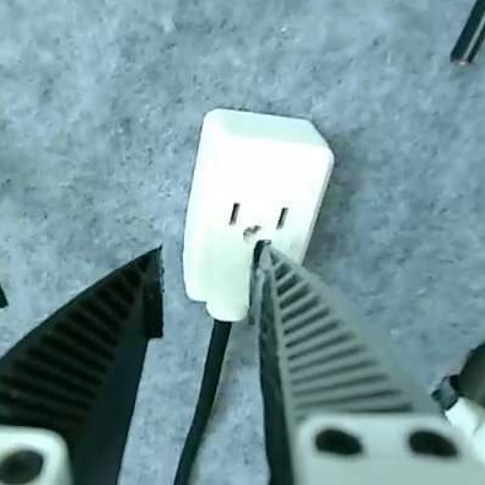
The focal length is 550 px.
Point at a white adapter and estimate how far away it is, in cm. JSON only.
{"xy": [263, 168], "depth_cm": 12.5}
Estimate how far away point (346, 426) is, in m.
0.076
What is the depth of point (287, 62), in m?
0.136
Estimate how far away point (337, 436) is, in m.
0.075
